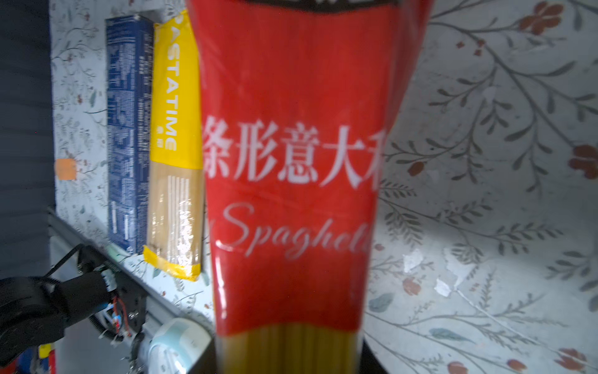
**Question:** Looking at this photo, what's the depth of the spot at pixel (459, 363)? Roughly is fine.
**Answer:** 6 inches

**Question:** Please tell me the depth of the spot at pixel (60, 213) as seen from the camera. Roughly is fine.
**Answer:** 18 inches

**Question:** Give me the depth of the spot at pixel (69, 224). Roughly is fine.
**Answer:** 17 inches

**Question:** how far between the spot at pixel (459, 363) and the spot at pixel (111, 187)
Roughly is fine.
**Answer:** 15 inches

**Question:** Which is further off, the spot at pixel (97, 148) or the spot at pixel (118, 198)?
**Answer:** the spot at pixel (97, 148)

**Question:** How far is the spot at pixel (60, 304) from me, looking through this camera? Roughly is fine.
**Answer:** 12 inches

